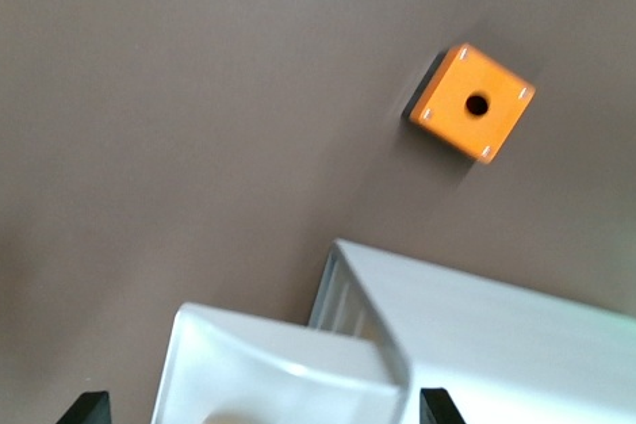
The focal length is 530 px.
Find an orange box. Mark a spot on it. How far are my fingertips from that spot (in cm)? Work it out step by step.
Where the fingertips would meet: at (265, 398), depth ≈ 16.4 cm
Orange box: at (472, 103), depth ≈ 45.1 cm
Ahead = object depth - fingertip depth = 45.1 - 16.4 = 28.7 cm
Right of the fingertips ≈ 16.0 cm
Down from the fingertips ≈ -15.0 cm
Total distance = √(ahead² + right² + down²) = √(28.7² + 16.0² + (-15.0)²) = 36.1 cm
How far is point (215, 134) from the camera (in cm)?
49.7
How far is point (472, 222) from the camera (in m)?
0.53
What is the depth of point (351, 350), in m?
0.29
